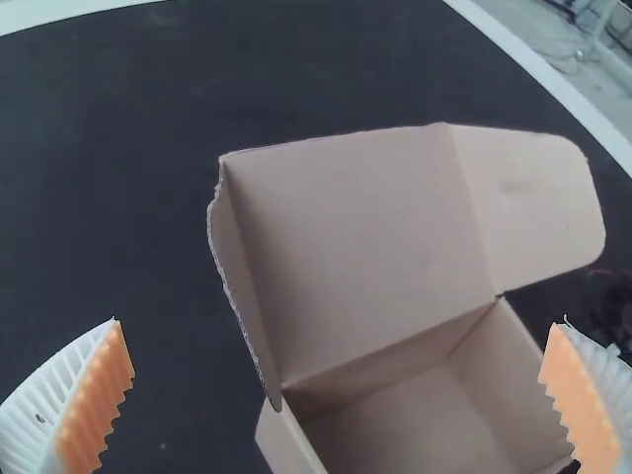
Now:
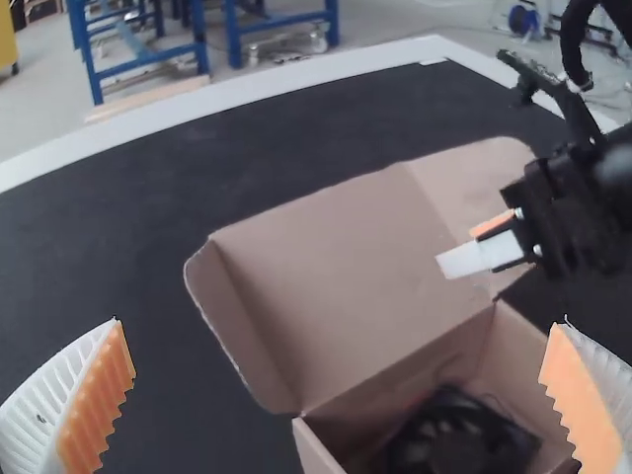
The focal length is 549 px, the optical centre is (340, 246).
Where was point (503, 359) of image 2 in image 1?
[488, 356]
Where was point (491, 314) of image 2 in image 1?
[488, 309]
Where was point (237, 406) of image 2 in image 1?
[187, 359]
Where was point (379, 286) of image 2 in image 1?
[392, 265]
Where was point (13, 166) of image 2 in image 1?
out of view
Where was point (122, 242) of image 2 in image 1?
[64, 129]
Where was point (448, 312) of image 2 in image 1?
[455, 304]
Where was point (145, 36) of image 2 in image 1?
out of view
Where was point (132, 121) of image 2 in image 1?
out of view
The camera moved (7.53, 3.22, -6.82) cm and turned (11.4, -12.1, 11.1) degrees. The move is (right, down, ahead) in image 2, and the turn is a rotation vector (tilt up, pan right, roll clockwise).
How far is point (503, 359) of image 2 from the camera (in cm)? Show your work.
In image 1: (488, 356)
Lens distortion: too large to triangulate
Estimated depth ≈ 38.7 cm
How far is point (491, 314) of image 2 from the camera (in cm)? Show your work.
In image 1: (488, 309)
Lens distortion: small
Corrected for the turn = (488, 309) rotated by (-11.4, 12.1, -11.1) degrees = (653, 388)
Shift in x = 653 − 491 = 162 px
Pixels from centre = 653 − 340 = 313 px
Depth = (focal length × move right − pixels from centre × move ahead) / shift = (549 × 7.53 − 313 × (-6.82)) / 162 = (4133.97 − (-2134.66)) / 162 = 6268.63 / 162 = 38.7 cm
